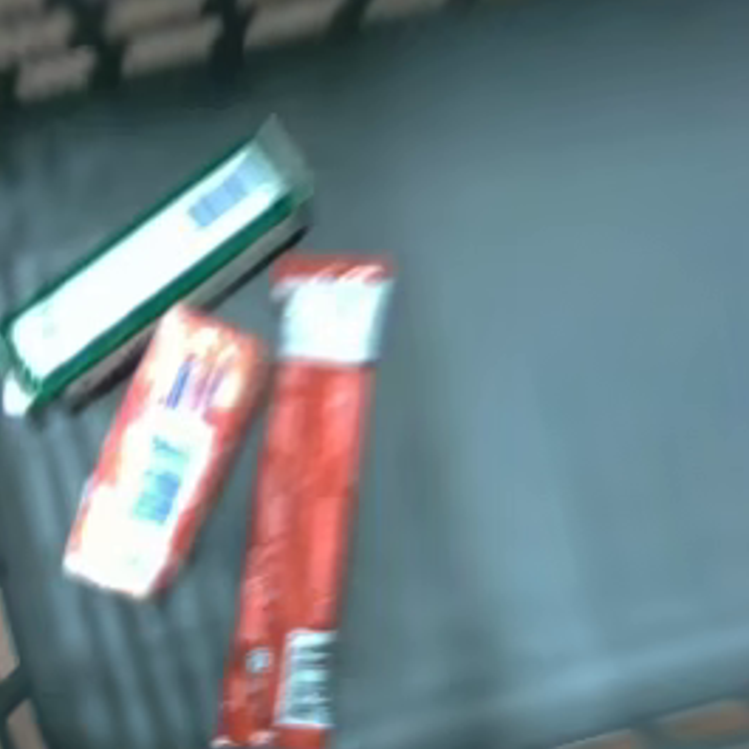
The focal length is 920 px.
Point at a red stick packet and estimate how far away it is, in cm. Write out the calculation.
Location: (332, 286)
Edge pixels: (274, 746), (335, 258)
Size in pixels = √((335 - 274)² + (746 - 258)²) = 492 px
True size ≈ 15.2 cm
Distance from the camera = focal length · true size / size in pixels = 920 · 15.2 / 492 = 28.4 cm
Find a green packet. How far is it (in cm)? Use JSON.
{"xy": [230, 219], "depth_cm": 25.4}
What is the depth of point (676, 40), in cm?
29.1
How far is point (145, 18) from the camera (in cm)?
23.9
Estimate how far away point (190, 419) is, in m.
0.233
